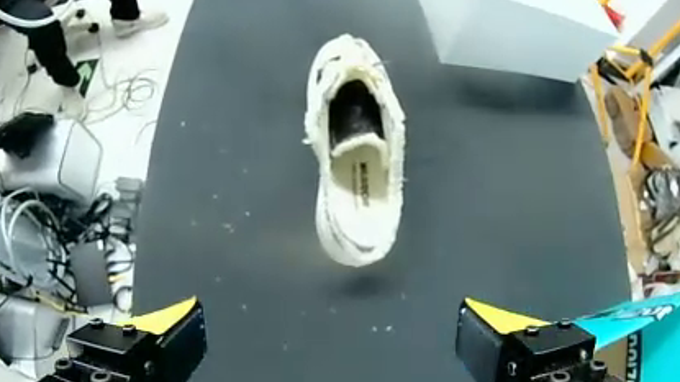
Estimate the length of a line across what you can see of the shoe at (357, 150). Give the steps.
Real span: about 7.9 cm
Edges: (313, 150), (403, 150)
Span in the image = 403 - 313 = 90 px
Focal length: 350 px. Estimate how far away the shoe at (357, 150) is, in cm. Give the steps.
Distance from the camera = focal length * real span / span in the image = 350 * 7.9 / 90 = 30.7 cm
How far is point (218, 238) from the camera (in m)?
0.341
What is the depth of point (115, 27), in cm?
128.9
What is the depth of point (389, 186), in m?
0.316
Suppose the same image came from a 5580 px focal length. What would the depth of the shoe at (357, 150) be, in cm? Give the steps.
Distance from the camera = focal length * real span / span in the image = 5580 * 7.9 / 90 = 489.8 cm
